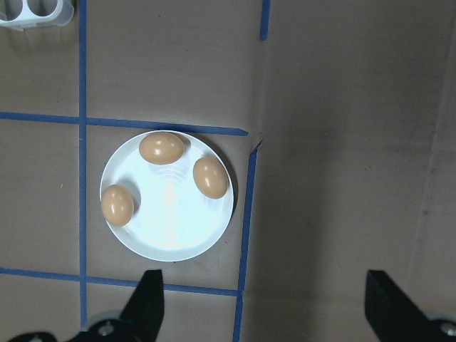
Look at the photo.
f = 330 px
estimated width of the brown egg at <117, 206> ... 41 millimeters
